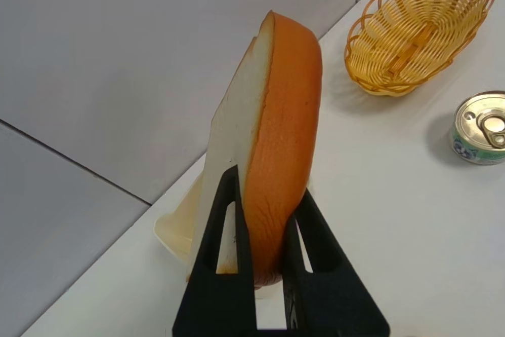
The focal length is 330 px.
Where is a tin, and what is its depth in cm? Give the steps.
Pixel: (497, 120)
Edges: (495, 91), (495, 163)
Apparent span = 163 - 91 = 72 px
Actual span ≈ 7.2 cm
Distance from the camera = focal length * actual span / apparent span = 330 * 7.2 / 72 = 33.0 cm
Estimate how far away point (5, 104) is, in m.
0.249
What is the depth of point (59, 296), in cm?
44.9
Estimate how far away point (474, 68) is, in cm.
37.2
